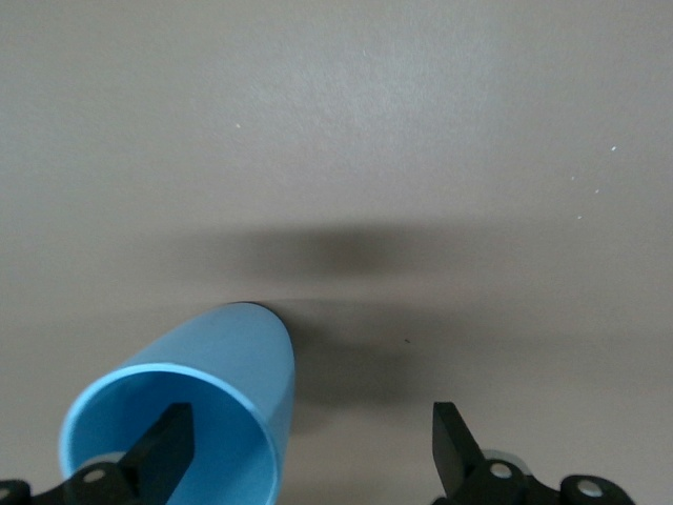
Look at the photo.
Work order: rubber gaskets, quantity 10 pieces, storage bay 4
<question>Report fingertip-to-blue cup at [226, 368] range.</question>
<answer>Estimated at 1.6 inches.</answer>
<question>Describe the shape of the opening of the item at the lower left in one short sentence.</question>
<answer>The opening is round.</answer>
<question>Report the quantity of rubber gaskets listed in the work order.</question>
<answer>10 pieces</answer>
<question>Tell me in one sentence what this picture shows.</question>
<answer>A blue cup is near two black gripper fingers, in front of a plain greyish surface with soft shadows and a few tiny specks.</answer>
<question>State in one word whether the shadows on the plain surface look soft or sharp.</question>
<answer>Soft</answer>
